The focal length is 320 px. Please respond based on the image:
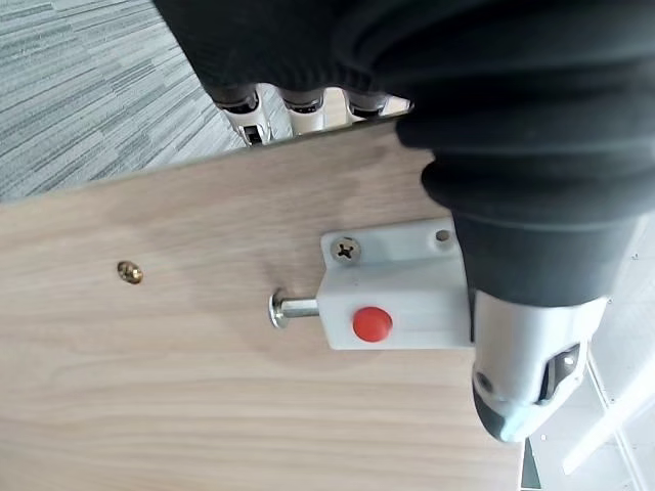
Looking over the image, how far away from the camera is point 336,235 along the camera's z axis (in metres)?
0.09

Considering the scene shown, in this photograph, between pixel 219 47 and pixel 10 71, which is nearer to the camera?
pixel 219 47

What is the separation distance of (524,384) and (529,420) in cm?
1.5

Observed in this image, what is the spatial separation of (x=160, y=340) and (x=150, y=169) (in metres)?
0.06

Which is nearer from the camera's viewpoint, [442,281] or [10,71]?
[442,281]

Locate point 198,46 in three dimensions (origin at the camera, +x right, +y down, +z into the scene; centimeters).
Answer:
(-3.1, -4.9, 7.3)

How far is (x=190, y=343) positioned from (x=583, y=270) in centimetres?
11.9

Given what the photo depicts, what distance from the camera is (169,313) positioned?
112 millimetres

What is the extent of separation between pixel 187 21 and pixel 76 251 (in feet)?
0.27

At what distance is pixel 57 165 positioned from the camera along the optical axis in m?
0.75

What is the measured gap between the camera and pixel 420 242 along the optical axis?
0.09 metres

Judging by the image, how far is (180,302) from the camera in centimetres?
10.8

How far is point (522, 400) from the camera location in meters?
0.07

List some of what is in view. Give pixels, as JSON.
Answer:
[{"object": "white latch", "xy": [394, 297]}]

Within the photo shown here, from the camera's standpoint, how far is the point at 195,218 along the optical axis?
93mm

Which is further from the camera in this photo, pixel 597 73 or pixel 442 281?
pixel 442 281

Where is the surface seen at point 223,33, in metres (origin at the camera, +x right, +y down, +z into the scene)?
(-0.022, -0.047, 0.065)

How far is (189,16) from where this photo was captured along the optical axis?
6.4 centimetres
